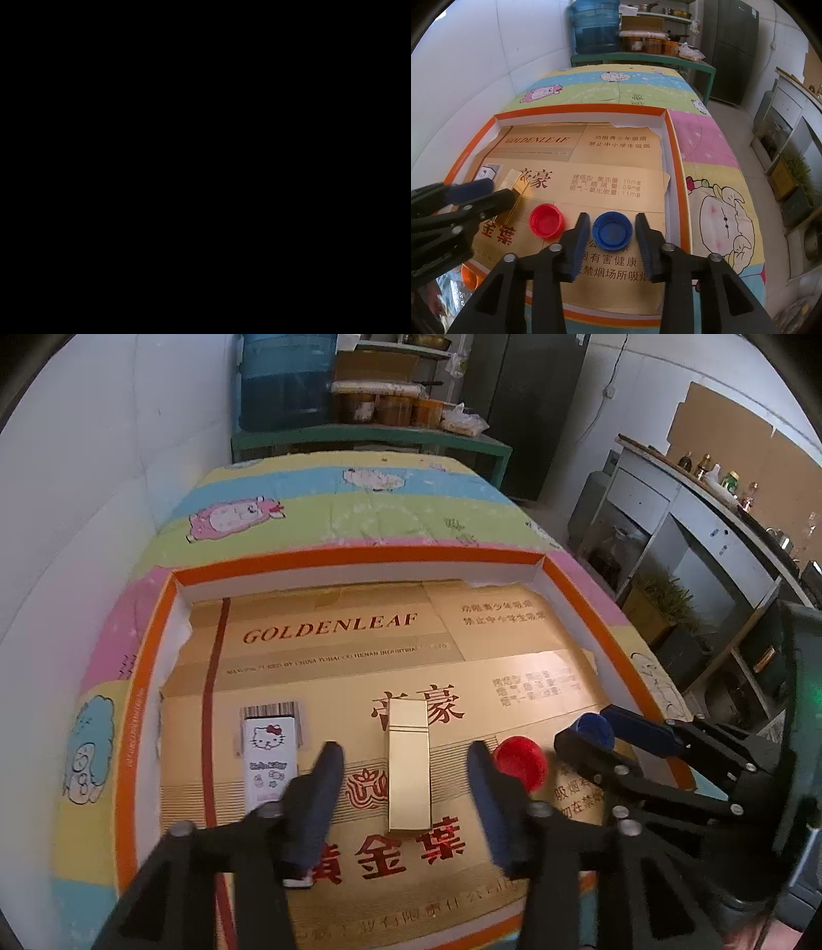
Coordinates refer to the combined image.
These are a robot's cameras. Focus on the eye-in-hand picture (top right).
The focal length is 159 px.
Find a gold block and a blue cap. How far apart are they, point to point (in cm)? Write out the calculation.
Gold block: at (513, 184), depth ~ 13.4 cm
Blue cap: at (612, 230), depth ~ 11.7 cm
Gap across the image ~ 10.3 cm
Depth gap = 13.4 - 11.7 = 1.7 cm
Total distance = sqrt(gap across the image**2 + depth gap**2) = sqrt(10.3**2 + 1.7**2) = 10.4 cm
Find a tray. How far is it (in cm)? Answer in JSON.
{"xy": [678, 164], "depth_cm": 13.4}
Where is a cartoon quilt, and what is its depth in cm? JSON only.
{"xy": [714, 144], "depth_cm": 19.7}
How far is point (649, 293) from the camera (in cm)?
9.3
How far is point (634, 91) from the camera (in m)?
0.305
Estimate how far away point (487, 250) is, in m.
0.109
